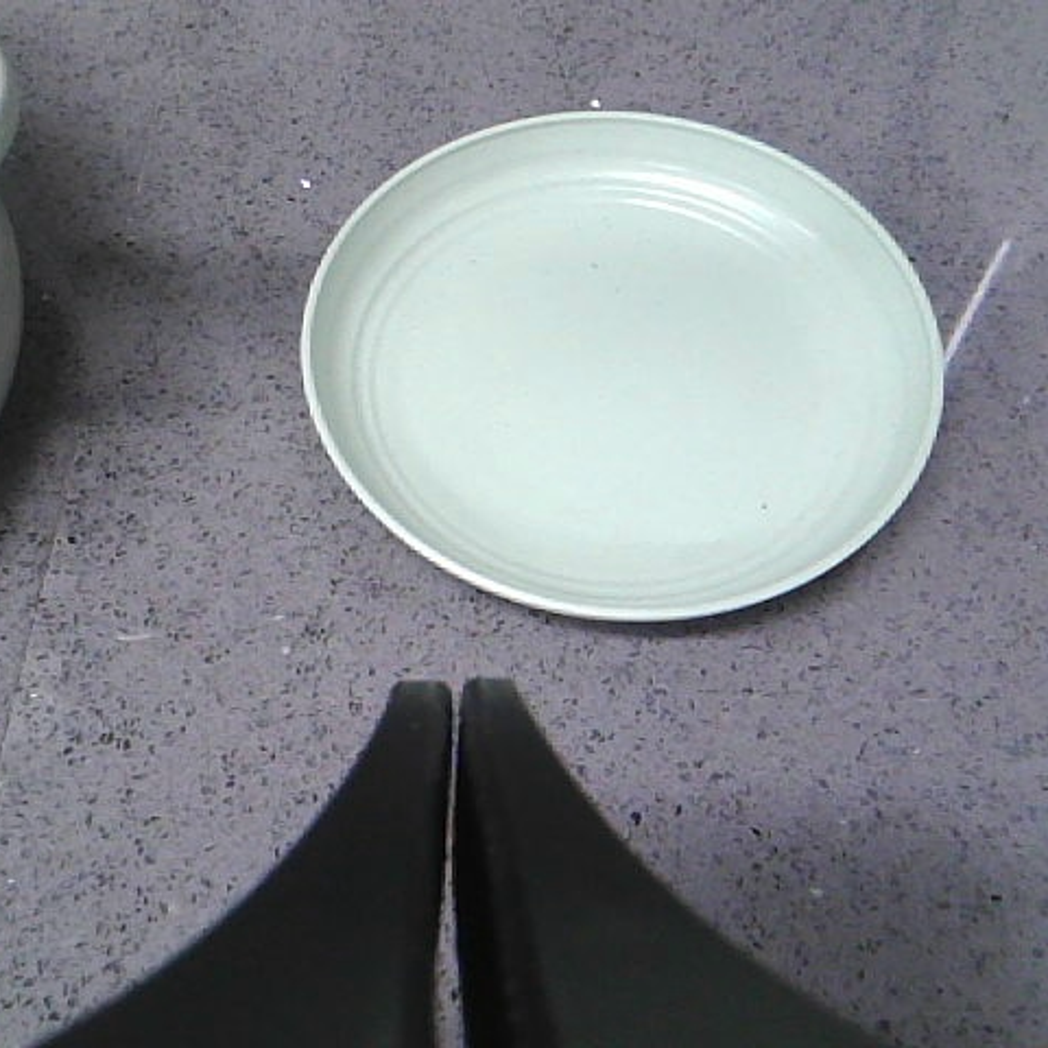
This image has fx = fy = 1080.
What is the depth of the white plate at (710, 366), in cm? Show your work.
True size: about 19.3 cm
Endpoints: (304, 366), (939, 366)
Size in the image = 939 - 304 = 635 px
Distance = focal length * true size / size in the image = 1080 * 19.3 / 635 = 32.8 cm
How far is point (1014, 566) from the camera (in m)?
0.328
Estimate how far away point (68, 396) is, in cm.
36.7
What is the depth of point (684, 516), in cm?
33.0
